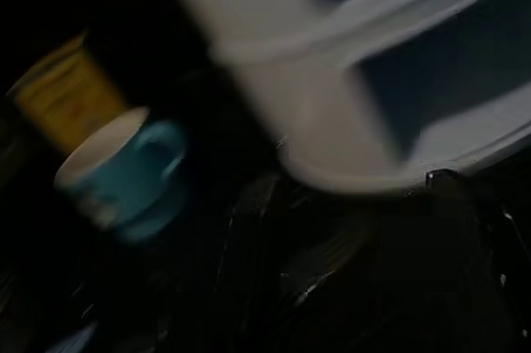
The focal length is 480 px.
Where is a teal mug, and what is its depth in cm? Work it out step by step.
Pixel: (118, 177)
Edges: (90, 218), (180, 128)
Span in pixels = √((180 - 90)² + (218 - 128)²) = 127 px
Actual span ≈ 10.4 cm
Depth = focal length · actual span / span in pixels = 480 · 10.4 / 127 = 39.3 cm
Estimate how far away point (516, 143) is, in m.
0.259
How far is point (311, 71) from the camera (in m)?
0.243
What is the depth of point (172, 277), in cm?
32.5
